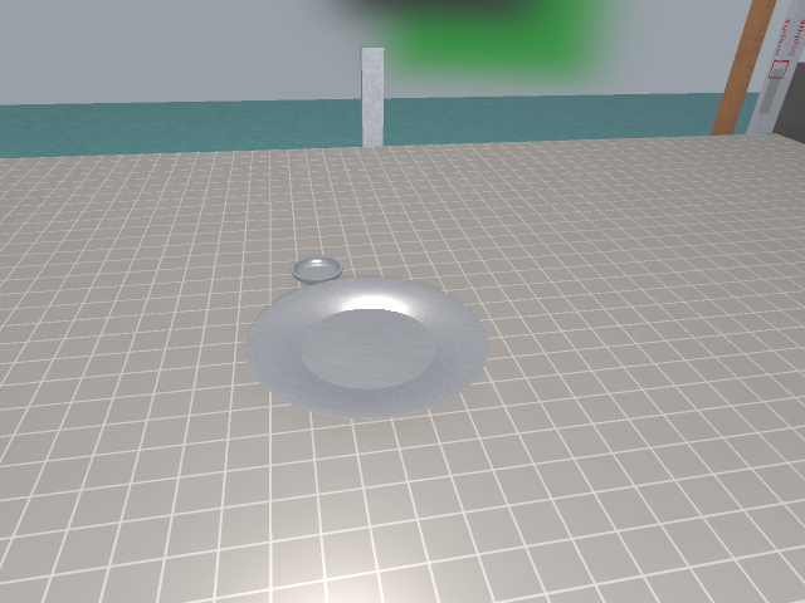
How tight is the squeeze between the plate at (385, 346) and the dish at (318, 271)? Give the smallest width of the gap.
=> 0.9 centimetres.
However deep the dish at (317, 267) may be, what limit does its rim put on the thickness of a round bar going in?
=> 5.1 centimetres.
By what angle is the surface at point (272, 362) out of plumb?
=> 81 deg.
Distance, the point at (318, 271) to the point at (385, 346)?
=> 15.8 centimetres.
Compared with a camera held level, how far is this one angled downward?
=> 32 deg.
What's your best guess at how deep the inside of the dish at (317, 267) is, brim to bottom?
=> 0.9 centimetres.
